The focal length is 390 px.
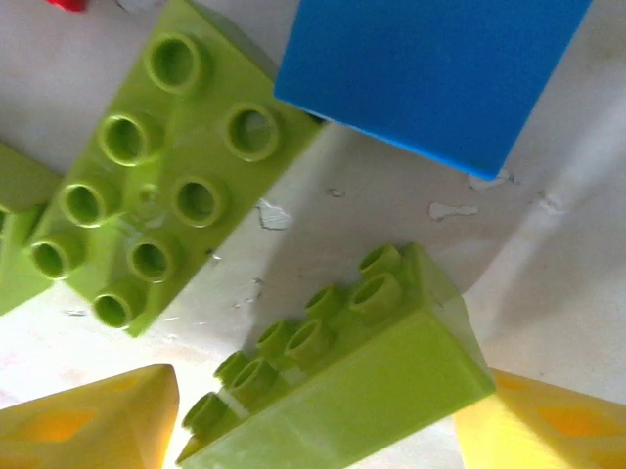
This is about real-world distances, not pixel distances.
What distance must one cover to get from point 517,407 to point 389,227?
0.043m

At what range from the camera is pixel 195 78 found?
0.061 meters

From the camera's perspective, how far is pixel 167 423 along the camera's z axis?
0.291ft

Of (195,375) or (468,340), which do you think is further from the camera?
(195,375)

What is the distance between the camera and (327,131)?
0.082m

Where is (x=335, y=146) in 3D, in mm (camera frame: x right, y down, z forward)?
(5, -20, 83)

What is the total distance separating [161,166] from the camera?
0.071 m

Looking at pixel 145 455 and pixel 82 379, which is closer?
pixel 145 455

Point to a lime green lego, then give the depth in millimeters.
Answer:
(342,391), 69 millimeters

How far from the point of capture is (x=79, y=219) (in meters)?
0.074

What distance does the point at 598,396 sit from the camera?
0.305 ft

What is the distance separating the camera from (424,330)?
6.1 cm

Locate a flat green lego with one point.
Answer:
(166, 166)

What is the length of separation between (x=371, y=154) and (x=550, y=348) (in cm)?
6.3

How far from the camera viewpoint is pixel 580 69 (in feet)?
0.232

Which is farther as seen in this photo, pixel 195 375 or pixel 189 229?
pixel 195 375

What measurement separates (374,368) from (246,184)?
0.039 meters

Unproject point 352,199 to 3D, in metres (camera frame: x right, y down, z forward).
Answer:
(0.009, -0.009, 0.086)

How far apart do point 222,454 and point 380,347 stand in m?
0.046
